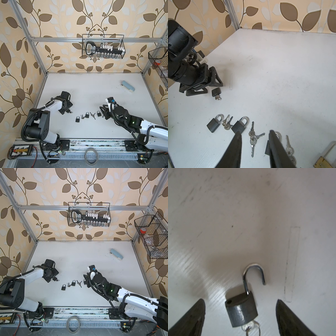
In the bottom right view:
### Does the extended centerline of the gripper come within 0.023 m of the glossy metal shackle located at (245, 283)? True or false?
true

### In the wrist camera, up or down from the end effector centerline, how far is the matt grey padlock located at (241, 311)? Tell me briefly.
Approximately 0.010 m down.

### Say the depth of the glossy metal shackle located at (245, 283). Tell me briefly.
Close to 0.106 m.

